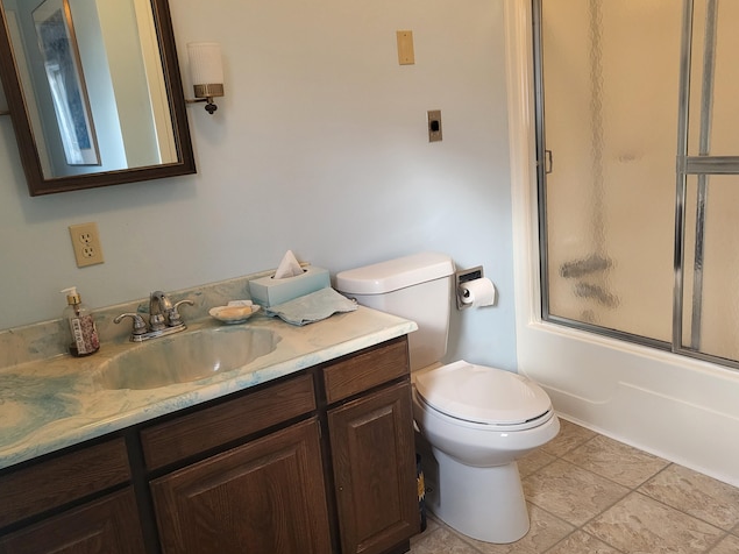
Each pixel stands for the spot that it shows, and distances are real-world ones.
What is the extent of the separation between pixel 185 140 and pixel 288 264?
0.48m

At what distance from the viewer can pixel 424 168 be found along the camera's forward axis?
2.27 metres

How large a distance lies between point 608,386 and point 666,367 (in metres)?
0.27

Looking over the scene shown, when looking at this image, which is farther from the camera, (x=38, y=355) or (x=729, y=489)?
(x=729, y=489)

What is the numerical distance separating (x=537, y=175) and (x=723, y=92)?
0.73 meters

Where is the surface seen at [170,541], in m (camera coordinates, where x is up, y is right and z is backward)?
(-0.58, -0.44, -1.34)

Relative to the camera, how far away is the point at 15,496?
1.14m

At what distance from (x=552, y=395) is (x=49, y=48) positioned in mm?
2231

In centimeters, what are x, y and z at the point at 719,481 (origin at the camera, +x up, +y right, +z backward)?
(-70, 120, -208)

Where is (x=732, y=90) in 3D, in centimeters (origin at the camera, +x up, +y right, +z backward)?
(62, 120, -200)

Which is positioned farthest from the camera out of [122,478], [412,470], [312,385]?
[412,470]

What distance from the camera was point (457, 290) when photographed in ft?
7.94

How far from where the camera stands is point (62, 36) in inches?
60.2

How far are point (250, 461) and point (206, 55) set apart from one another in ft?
3.54

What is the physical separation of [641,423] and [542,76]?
1.41 meters

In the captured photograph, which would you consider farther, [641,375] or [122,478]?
[641,375]

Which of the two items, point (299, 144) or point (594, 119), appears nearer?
point (299, 144)

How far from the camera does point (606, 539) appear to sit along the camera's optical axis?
1.86m

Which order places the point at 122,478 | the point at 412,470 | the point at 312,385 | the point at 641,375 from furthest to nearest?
the point at 641,375 > the point at 412,470 > the point at 312,385 > the point at 122,478

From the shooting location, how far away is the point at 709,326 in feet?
7.09

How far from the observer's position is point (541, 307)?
267 cm

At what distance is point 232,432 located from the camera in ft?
4.55

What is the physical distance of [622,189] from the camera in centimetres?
238
